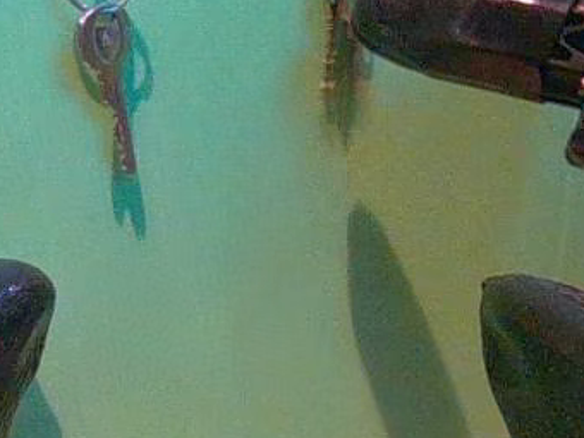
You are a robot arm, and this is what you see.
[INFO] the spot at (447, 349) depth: 311 millimetres.
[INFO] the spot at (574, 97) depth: 191 millimetres.
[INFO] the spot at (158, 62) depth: 206 millimetres.
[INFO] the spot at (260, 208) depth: 239 millimetres.
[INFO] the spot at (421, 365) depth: 306 millimetres.
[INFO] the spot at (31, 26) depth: 184 millimetres.
